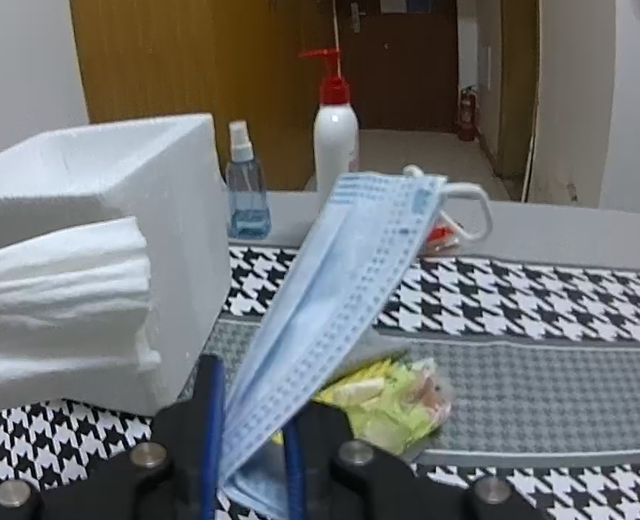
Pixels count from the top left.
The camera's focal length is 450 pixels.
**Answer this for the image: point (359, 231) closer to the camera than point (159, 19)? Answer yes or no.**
yes

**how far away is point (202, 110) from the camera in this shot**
~146.9 centimeters

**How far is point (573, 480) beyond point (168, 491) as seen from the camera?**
~14.4 centimeters

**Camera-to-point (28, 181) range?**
~32.0 centimeters

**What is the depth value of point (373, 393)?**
~23.0 centimeters

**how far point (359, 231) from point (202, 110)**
~150.2 centimeters

